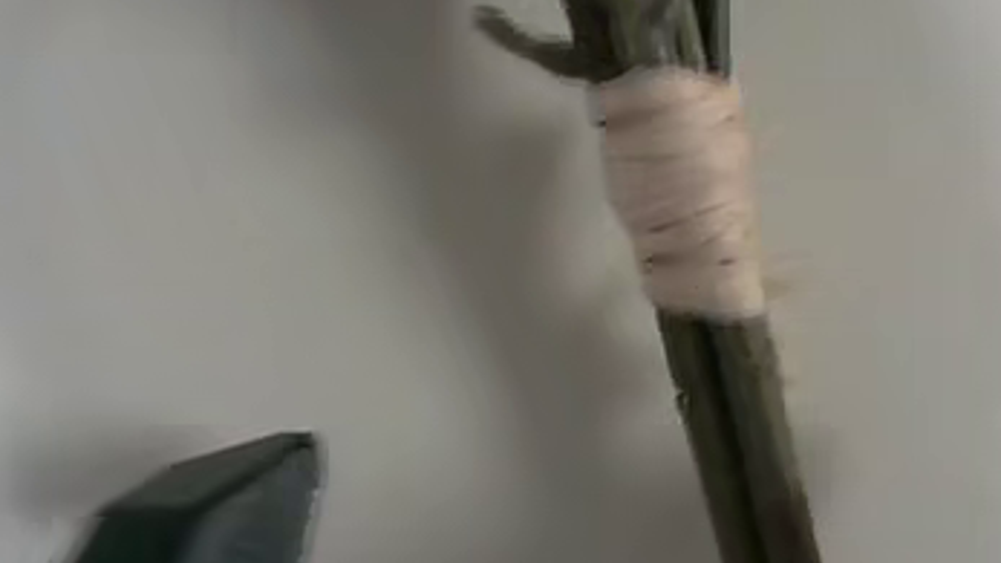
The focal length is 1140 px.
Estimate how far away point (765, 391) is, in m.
0.108
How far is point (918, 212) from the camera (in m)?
0.121
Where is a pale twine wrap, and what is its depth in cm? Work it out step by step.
Pixel: (679, 191)
Opposite edges: (658, 66), (708, 318)
Span in the image = sqrt((708 - 658)^2 + (318 - 66)^2) = 257 px
Actual span: about 2.3 cm
Distance from the camera = focal length * actual span / span in the image = 1140 * 2.3 / 257 = 10.2 cm
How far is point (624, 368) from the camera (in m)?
0.122
